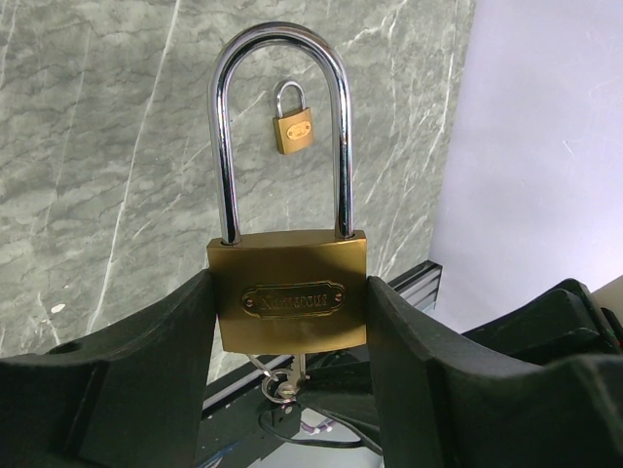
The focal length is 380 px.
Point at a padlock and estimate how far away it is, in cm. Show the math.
Pixel: (290, 287)
Opposite edges: (286, 23), (286, 353)
Size in pixels = 353 - 23 = 330 px
Real size: about 11.0 cm
Depth = focal length * real size / size in pixels = 380 * 11.0 / 330 = 12.7 cm
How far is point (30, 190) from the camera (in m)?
0.21
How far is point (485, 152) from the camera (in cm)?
57.0
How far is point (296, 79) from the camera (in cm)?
32.2
